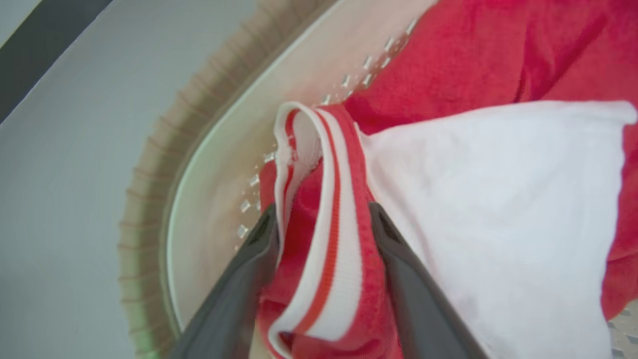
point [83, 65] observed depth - 9.5 inches.
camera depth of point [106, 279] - 9.7 inches.
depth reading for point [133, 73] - 9.2 inches.
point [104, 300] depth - 9.8 inches.
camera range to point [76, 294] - 9.9 inches.
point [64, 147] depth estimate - 9.7 inches.
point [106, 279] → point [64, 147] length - 5.9 inches.
